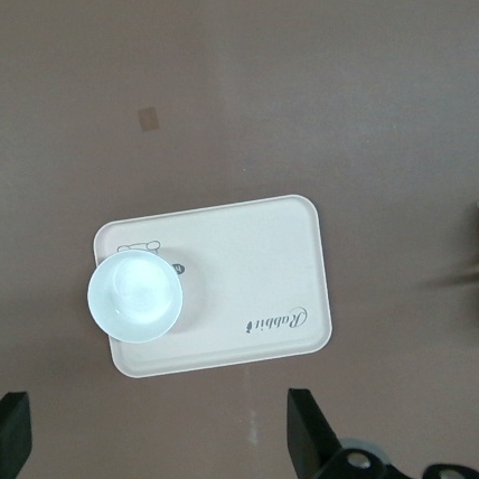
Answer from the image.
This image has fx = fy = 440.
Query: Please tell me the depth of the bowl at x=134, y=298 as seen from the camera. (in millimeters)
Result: 585 mm
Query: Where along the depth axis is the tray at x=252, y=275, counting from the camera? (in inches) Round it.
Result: 23 in
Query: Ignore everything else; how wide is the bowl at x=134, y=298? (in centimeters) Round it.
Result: 12 cm
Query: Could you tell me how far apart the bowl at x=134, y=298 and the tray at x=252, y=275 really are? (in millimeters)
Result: 163 mm
